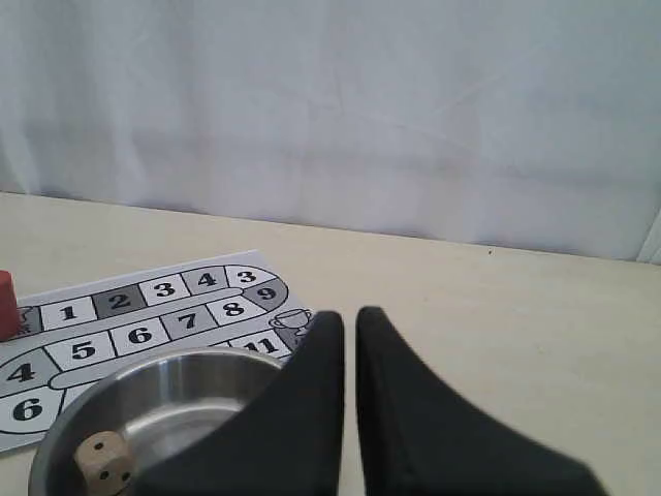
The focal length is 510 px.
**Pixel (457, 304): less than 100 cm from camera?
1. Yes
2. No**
1. Yes

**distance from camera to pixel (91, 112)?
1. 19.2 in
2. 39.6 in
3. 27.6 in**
3. 27.6 in

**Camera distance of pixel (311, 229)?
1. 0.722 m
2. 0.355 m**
1. 0.722 m

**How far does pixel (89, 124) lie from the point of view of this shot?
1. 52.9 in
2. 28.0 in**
2. 28.0 in

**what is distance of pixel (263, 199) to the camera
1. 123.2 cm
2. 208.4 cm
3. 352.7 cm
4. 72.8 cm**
4. 72.8 cm

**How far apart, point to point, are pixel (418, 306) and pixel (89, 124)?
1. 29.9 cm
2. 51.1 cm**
2. 51.1 cm

